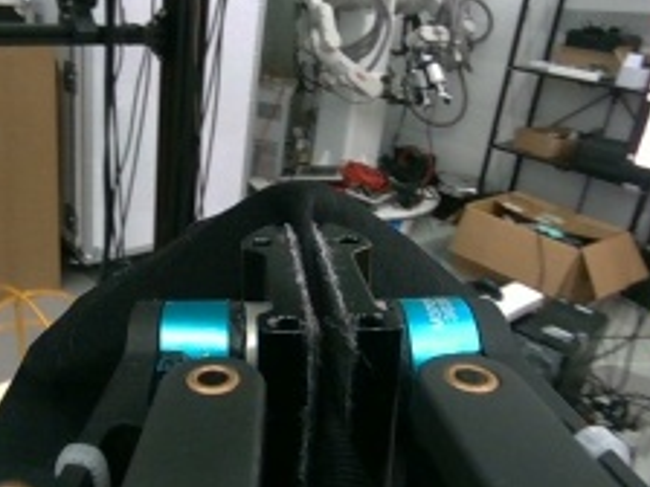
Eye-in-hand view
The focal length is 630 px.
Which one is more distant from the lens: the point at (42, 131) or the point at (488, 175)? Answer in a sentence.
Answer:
The farther one is the point at (488, 175).
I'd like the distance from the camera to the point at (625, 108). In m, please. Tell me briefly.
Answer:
Somewhere near 3.04m.
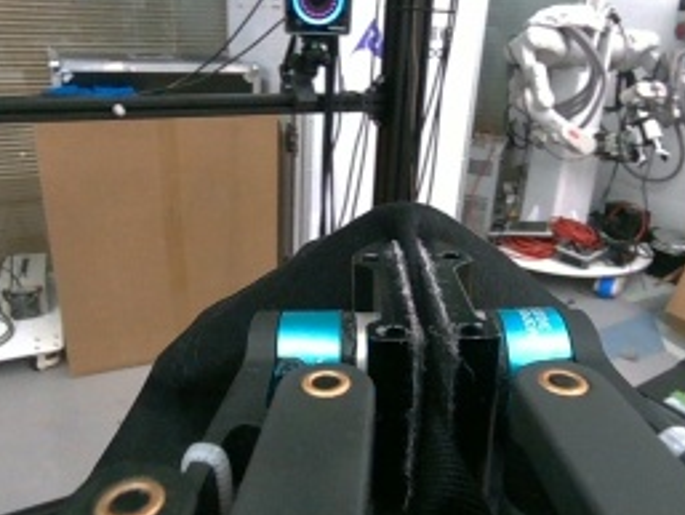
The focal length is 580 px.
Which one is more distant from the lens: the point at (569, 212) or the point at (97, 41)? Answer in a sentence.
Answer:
The farther one is the point at (569, 212).
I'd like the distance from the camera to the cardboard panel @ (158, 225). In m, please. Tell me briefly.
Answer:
Somewhere near 1.92m.
